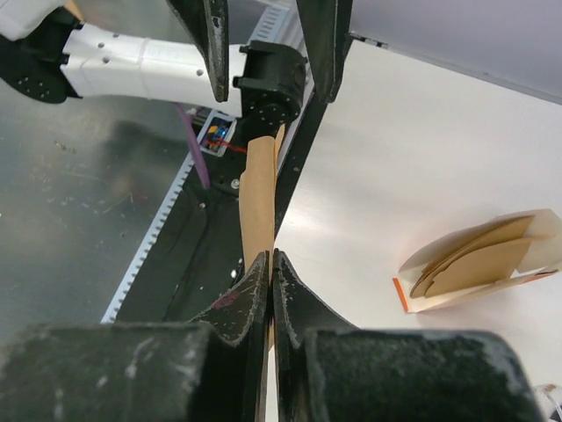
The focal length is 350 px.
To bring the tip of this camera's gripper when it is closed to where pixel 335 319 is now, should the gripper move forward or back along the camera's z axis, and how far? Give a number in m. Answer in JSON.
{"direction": "back", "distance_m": 0.069}

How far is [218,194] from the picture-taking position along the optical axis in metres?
0.466

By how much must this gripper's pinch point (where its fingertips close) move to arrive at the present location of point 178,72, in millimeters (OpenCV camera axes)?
(-105, -170, 214)

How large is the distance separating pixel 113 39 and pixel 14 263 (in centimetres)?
29.6

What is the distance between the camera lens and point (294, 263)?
17.51 inches

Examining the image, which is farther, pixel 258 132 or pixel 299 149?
pixel 299 149

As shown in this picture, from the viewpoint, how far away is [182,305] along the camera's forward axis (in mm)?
415

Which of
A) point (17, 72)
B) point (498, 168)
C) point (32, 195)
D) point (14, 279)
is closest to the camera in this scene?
point (17, 72)

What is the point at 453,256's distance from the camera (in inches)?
14.87

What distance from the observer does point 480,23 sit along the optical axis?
21.82 inches

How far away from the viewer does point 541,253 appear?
1.214 feet

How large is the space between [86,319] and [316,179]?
13.40 inches

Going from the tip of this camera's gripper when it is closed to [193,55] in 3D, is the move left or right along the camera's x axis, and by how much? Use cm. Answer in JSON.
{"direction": "left", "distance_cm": 9.0}

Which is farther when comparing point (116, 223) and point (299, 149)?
point (299, 149)

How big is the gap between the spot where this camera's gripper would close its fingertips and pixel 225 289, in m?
0.294

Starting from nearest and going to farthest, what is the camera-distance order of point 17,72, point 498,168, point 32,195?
point 17,72 → point 32,195 → point 498,168

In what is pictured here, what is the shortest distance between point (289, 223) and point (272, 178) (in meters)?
0.311

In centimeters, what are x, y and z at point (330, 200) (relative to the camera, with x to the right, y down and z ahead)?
(6.9, -1.8, 47.7)

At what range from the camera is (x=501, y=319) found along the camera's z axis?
43.1cm

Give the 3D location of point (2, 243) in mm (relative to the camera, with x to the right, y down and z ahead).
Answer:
(-351, 38, 429)

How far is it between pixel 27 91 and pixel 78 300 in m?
0.249

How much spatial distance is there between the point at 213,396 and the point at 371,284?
431 millimetres

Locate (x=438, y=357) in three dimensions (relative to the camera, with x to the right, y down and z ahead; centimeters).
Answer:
(1.5, 1.4, 3.2)

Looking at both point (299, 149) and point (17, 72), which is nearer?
point (17, 72)

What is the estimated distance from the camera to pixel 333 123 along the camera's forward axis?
523 mm

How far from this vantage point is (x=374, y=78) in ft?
1.823

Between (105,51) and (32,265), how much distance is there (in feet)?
0.896
